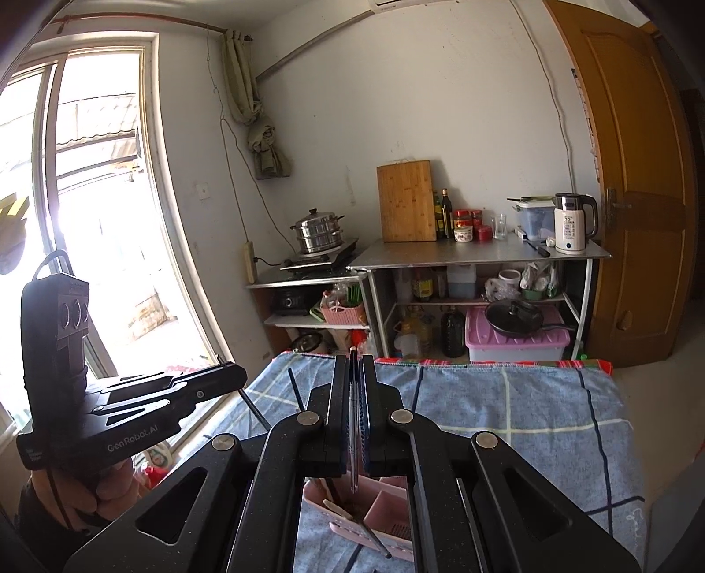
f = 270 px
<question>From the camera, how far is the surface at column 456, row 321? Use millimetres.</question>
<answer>1476</answer>
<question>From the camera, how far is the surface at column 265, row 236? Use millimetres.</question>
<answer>1602</answer>
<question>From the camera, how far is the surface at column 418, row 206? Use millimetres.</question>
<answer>1364</answer>
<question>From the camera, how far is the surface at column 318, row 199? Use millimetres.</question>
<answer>1637</answer>
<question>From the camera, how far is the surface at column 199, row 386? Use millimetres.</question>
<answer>148</answer>
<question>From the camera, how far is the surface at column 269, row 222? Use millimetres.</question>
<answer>1626</answer>
